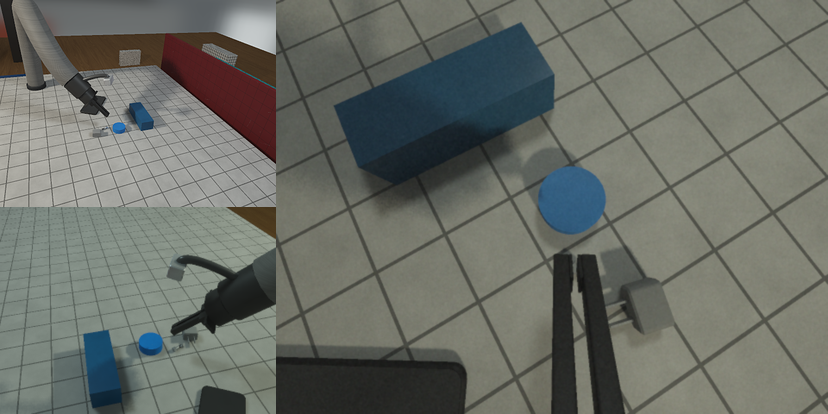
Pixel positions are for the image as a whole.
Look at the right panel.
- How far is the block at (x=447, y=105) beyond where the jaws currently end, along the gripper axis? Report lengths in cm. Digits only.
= 8.9
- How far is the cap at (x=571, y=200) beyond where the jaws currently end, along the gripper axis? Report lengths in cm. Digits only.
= 6.0
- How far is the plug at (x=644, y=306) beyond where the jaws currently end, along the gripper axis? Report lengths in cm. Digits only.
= 0.7
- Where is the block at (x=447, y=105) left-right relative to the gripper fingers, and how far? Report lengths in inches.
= 3.3 left
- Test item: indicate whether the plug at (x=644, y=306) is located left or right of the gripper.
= right
